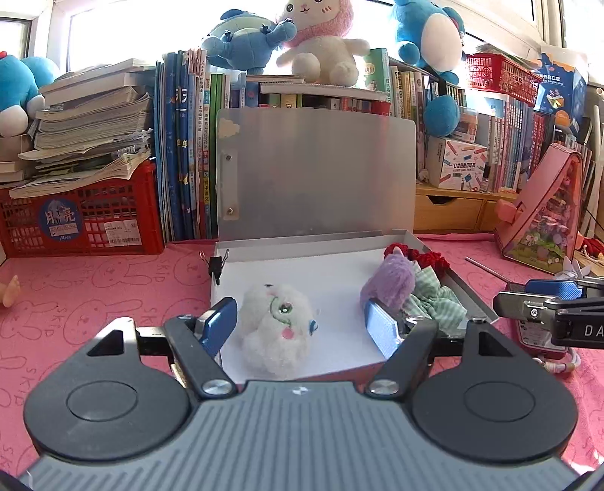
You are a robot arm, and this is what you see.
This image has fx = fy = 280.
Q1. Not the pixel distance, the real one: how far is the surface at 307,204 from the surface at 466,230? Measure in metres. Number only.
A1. 0.357

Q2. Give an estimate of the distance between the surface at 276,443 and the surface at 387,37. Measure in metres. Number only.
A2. 0.587

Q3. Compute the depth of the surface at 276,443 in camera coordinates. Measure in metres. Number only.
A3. 0.043

